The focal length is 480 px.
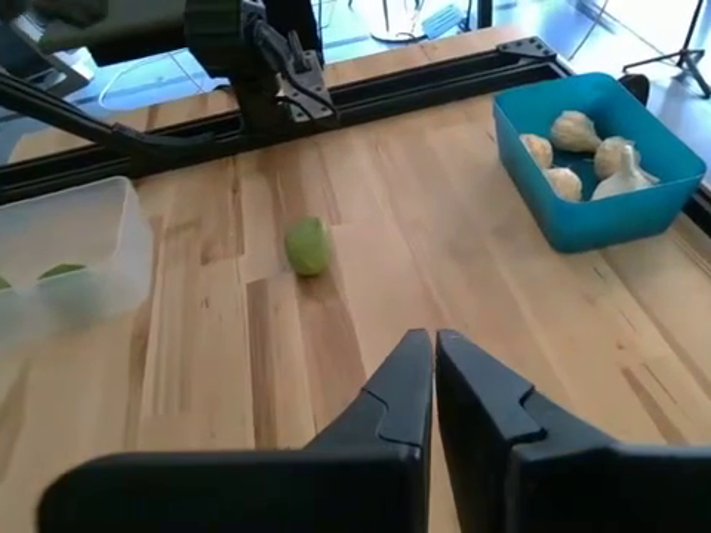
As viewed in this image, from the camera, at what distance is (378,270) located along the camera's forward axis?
1.432 feet

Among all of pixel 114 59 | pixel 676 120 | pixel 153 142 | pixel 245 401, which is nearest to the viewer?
pixel 245 401

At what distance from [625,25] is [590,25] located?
0.182 metres

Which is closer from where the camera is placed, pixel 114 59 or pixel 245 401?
pixel 245 401

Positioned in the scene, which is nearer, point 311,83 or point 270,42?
point 270,42

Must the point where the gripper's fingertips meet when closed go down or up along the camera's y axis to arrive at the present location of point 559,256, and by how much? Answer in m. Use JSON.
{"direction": "up", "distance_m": 0.027}

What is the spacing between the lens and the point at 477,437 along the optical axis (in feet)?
0.228

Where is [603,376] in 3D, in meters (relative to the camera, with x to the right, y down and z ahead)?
(0.178, 0.079, 0.329)

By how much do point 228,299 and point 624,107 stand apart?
422 millimetres

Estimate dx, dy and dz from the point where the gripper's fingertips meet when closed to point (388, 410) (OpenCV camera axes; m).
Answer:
(-0.015, 0.001, -0.042)

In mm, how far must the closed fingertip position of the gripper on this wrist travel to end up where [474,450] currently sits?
38

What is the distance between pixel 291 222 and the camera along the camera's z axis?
50.1 cm

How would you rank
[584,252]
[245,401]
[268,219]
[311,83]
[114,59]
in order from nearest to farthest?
[245,401] < [584,252] < [268,219] < [311,83] < [114,59]

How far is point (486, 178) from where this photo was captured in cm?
49.4

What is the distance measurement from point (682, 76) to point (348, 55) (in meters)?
1.644

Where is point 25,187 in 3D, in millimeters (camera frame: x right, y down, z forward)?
(-392, -95, 602)

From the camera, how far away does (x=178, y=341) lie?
422 mm

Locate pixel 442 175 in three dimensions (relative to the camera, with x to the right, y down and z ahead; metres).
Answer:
(0.094, -0.098, 0.511)

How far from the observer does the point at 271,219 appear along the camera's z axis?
20.05 inches

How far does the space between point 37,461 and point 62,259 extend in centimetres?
22.6

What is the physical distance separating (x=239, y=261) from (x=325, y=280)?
0.308 ft

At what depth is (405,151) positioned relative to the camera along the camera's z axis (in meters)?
0.551

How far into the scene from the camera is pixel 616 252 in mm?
400

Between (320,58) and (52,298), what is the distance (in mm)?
495

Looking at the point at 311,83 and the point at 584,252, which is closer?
the point at 584,252

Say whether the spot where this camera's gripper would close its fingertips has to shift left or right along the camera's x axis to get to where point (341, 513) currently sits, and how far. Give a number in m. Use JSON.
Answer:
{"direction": "left", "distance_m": 0.020}

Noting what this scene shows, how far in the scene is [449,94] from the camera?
600 millimetres
